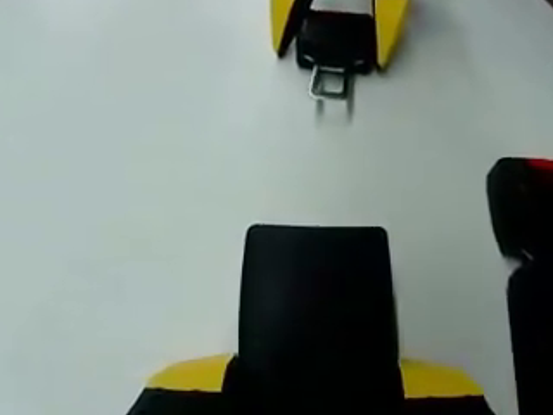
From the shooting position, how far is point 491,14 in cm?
28.9

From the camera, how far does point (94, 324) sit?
13.8 cm

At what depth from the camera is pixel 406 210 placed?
163 mm

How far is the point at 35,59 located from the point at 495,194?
1.260 feet

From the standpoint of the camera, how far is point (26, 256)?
0.517ft

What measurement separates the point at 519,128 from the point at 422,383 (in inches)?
7.22

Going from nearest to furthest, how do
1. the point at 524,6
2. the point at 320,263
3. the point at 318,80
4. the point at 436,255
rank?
the point at 320,263 → the point at 436,255 → the point at 318,80 → the point at 524,6

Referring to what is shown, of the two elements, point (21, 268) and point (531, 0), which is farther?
point (531, 0)

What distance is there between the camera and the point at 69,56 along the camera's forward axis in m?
0.27

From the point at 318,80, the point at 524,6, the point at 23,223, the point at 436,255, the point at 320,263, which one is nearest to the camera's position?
the point at 320,263

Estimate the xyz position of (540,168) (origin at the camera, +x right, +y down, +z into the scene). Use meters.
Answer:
(0.119, -0.017, 0.135)

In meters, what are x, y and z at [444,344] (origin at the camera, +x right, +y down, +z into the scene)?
(0.065, 0.055, 0.126)

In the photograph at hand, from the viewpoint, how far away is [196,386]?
90mm

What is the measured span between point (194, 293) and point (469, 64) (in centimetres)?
24.2

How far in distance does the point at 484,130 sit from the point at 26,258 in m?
0.27

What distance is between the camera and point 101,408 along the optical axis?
0.12 metres

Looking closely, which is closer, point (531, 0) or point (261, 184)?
point (261, 184)

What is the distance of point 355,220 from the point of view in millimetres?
162

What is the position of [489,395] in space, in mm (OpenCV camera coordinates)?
(81, 74, 112)

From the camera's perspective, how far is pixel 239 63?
9.34 inches

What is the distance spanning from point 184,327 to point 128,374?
0.100ft

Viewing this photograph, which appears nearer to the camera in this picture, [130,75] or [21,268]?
[21,268]

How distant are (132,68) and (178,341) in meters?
0.20
